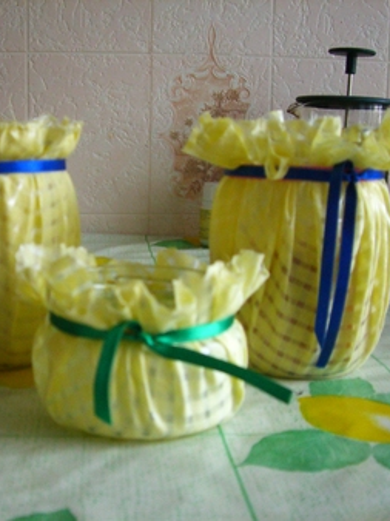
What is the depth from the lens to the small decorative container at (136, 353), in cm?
37.6
